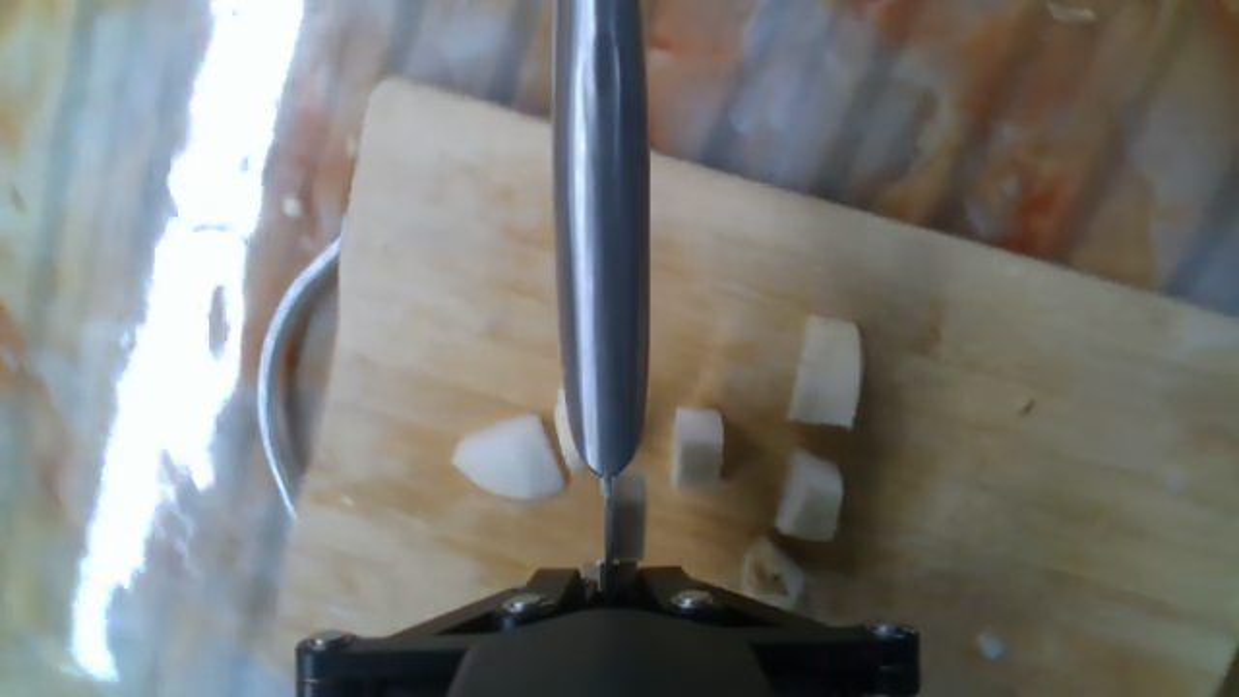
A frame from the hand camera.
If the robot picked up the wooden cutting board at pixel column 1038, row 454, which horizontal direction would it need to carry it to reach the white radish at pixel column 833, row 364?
Left

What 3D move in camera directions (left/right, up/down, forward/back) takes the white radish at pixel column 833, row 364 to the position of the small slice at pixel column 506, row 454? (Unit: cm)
10.9 cm left, 3.4 cm down, 4.5 cm forward

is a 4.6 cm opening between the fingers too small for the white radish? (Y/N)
N

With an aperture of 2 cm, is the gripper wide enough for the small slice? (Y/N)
N

